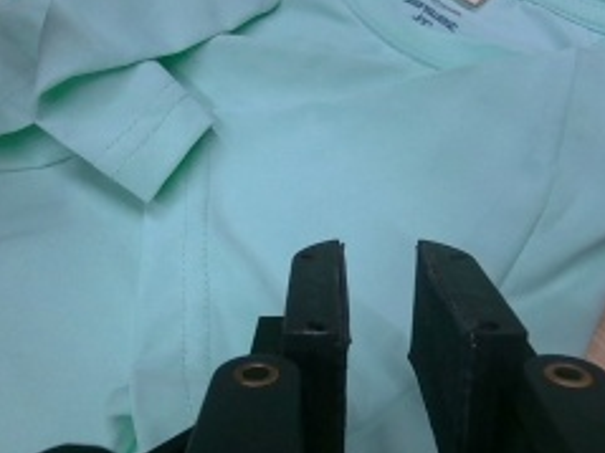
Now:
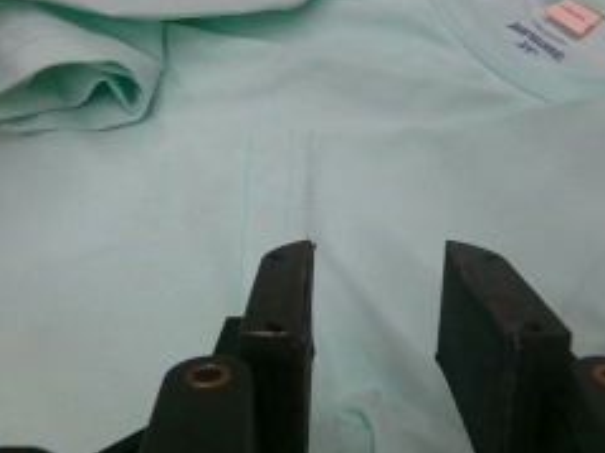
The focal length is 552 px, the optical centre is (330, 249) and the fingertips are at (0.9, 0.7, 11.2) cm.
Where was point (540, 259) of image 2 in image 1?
[431, 220]
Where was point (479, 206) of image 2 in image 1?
[379, 173]
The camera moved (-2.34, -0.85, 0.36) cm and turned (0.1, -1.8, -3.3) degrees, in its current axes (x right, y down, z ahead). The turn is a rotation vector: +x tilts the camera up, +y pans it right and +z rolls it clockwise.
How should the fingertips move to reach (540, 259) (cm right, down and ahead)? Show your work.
Match in image 1: (431, 220)
Lens distortion: small
Without the rotation = (431, 220) rotated by (-0.1, 1.8, 3.3) degrees = (451, 227)
Disparity in x = 451 - 540 = -89 px
Pixels from centre = 451 - 330 = 121 px
Depth = (focal length × move right - pixels from centre × move ahead) / disparity = (552 × (-2.34) - 121 × 0.36) / (-89) = (-1291.68 - 43.56) / (-89) = -1335.24 / (-89) = 15.0 cm
Right of the camera = (x - centre x) × depth / focal length = (540 - 330) × 15.0 / 552 = 5.7 cm
Down from the camera = (y - centre y) × depth / focal length = (259 - 249) × 15.0 / 552 = 0.3 cm
Offset = (right, down, depth) - fingertips = (5.7, 0.3, 15.0) - (0.9, 0.7, 11.2) = (4.8, -0.4, 3.8) cm
Would the fingertips close on that exact spot? no
